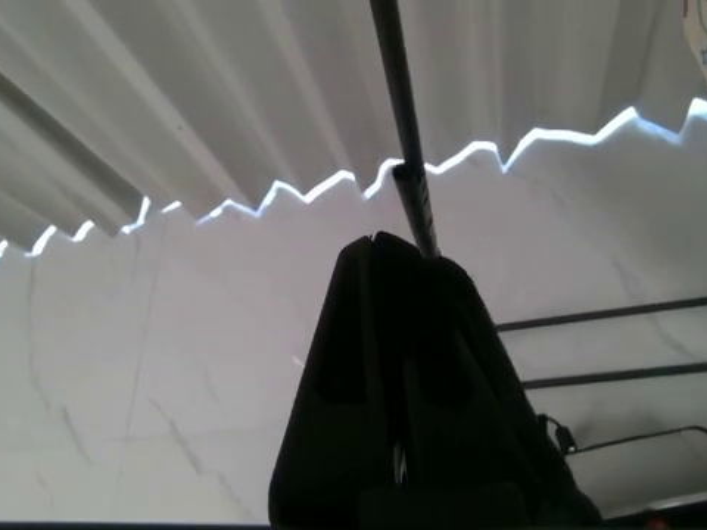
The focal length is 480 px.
Estimate, in the real 3D scene, the distance from point column 25, row 214 to point column 125, row 351. Reply in plain English. Approximately 0.6 metres.
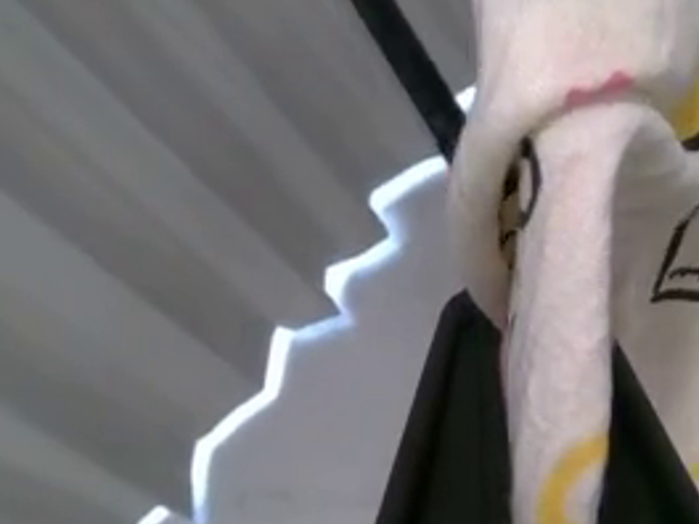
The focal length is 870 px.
Estimate, in the real 3D scene, the distance from point column 239, row 427 to point column 197, row 75. Reply in plain English. Approximately 0.6 metres.
